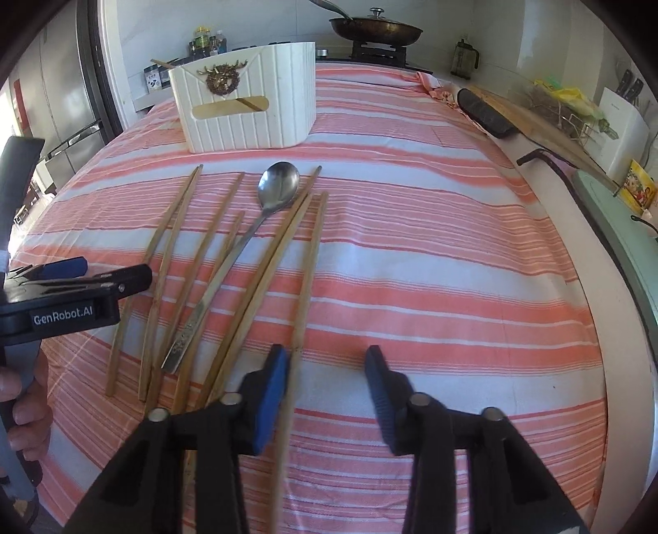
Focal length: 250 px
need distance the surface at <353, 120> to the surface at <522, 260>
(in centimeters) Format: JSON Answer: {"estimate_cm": 27.9}
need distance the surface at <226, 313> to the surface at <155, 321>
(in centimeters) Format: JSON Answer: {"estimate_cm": 5.1}
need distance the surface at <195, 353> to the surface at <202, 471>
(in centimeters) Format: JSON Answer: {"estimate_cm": 9.0}
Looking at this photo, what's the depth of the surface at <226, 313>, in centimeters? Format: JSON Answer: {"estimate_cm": 13.8}
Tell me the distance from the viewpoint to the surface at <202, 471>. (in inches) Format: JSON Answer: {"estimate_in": 1.7}
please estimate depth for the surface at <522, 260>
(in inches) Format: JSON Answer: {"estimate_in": 6.3}
